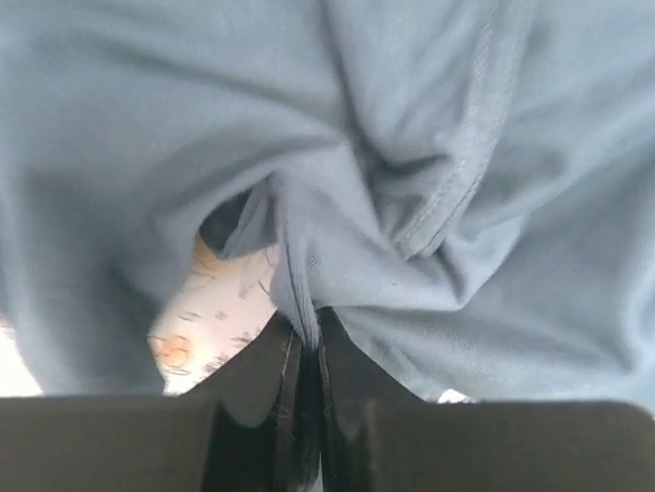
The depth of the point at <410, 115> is fourteen centimetres.
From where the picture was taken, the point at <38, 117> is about thirteen centimetres away.
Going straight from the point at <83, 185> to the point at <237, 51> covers five centimetres.
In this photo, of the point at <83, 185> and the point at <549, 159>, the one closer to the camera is the point at <83, 185>.
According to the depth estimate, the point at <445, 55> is thirteen centimetres from the camera.
